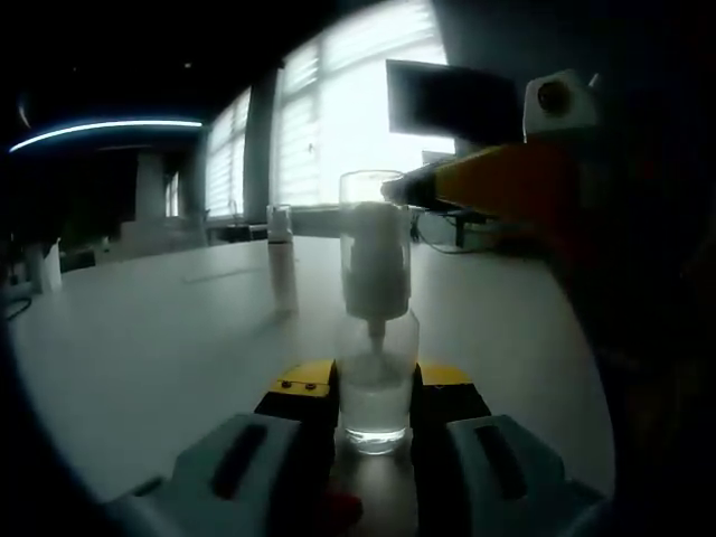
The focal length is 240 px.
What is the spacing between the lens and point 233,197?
2.743m

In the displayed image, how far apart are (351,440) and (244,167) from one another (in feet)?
9.940

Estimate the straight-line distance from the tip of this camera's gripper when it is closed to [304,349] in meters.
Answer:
0.079

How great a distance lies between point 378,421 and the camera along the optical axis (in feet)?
0.277

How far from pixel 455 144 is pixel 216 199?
3484 millimetres

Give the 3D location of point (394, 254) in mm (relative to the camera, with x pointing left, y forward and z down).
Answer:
(-9, 72, -2)

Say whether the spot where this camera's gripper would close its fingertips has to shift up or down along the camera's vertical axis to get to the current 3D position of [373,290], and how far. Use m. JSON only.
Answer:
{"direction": "up", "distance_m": 0.041}

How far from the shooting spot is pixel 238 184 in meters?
2.615

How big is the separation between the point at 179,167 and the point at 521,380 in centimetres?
588.3

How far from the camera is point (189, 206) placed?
12.149 feet

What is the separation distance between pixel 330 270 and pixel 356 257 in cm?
40.0

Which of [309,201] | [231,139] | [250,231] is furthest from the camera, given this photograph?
[231,139]

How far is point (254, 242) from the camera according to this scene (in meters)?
1.030

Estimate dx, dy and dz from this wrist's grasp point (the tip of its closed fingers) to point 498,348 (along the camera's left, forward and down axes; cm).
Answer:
(-11.5, 4.2, 2.3)

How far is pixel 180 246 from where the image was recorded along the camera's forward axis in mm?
846

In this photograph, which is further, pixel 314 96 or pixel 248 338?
pixel 314 96

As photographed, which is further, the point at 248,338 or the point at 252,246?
the point at 252,246

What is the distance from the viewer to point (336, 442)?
0.094 metres

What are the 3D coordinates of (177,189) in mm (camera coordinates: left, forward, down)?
(4142, 3915, -1579)

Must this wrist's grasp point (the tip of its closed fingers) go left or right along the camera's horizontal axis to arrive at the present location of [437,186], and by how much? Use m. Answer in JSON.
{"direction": "right", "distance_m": 0.025}

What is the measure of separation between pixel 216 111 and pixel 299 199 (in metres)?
3.075

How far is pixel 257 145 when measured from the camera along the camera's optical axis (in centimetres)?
225.2

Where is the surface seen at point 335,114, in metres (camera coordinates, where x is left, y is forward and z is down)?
(0.218, 1.558, -1.107)

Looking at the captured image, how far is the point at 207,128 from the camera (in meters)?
3.075

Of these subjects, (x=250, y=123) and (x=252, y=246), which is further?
(x=250, y=123)

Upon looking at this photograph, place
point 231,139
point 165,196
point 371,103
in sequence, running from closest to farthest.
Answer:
point 371,103 < point 231,139 < point 165,196

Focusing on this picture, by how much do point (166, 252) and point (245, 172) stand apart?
2016 millimetres
